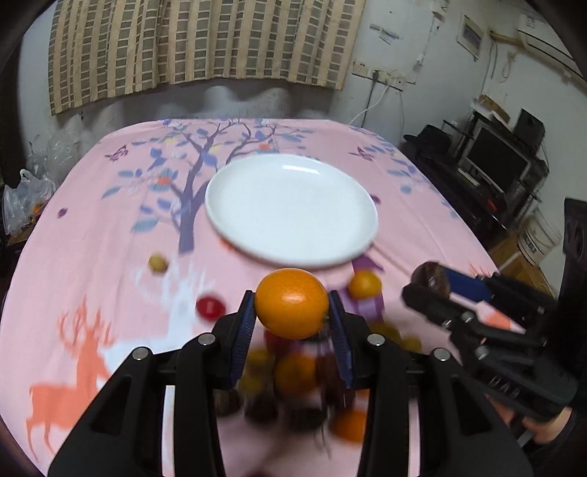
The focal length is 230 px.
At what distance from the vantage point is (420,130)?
112.6cm

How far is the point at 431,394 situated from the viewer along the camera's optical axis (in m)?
0.049

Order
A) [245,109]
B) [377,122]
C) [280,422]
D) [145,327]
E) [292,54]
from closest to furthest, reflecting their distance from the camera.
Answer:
1. [280,422]
2. [145,327]
3. [292,54]
4. [245,109]
5. [377,122]

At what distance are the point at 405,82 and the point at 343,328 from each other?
1.376m

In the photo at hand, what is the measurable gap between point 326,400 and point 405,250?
25.8 centimetres

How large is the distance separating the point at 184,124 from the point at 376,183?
51.7 cm

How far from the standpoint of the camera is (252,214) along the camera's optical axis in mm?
321

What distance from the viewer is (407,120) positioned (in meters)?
1.077

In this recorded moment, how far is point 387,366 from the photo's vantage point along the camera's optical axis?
6.1cm

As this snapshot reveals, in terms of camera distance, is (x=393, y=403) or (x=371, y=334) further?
(x=371, y=334)

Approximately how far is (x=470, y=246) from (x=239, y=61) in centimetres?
96.3

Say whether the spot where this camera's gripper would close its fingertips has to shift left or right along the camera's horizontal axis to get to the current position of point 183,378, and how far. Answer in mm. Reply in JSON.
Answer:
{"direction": "left", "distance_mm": 32}

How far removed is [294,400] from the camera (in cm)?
16.7

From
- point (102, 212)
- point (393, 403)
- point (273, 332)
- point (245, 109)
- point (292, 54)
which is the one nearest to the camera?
point (393, 403)

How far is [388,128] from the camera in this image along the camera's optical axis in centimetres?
110.5

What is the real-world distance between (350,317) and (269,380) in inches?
4.96

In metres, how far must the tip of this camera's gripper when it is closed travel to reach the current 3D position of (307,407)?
0.119

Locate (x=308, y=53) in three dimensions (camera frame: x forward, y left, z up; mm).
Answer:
(642, -71, 724)

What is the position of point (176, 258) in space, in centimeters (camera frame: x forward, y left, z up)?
(25.5, 14.1, -2.1)

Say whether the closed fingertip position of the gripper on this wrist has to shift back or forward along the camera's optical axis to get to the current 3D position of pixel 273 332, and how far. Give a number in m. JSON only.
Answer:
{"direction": "back", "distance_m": 0.021}

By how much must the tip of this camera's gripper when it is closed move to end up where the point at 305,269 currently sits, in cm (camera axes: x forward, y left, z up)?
(14.4, -1.8, 0.1)

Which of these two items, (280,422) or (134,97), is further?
(134,97)

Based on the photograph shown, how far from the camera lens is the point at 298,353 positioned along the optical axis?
7.40 inches

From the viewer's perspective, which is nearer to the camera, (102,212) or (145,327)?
(145,327)

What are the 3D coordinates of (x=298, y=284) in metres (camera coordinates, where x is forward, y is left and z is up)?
(0.105, -0.004, -0.020)

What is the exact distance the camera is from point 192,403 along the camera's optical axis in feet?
0.148

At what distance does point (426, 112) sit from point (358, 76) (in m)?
0.523
